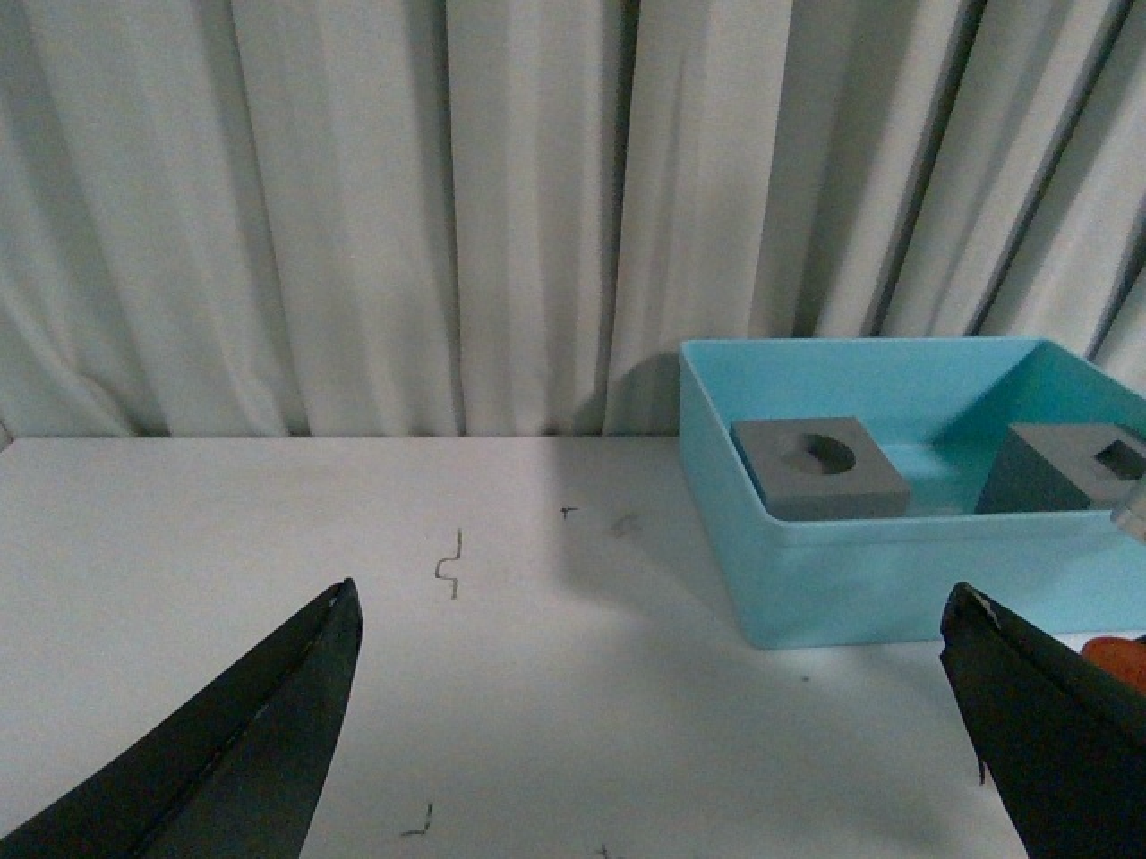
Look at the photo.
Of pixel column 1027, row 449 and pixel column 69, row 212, pixel column 1027, row 449 is lower.
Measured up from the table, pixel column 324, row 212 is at 20.0 centimeters.
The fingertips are 26.4 centimeters off the table.
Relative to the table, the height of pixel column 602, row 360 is 7.5 centimeters.
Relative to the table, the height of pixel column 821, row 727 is 0.0 centimeters.
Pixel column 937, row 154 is 23.7 centimeters above the table.
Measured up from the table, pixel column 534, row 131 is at 25.4 centimeters.
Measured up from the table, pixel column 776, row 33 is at 31.4 centimeters.
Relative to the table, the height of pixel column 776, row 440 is 8.3 centimeters.
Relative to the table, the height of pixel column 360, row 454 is 0.0 centimeters.
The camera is 33.7 centimeters above the table.
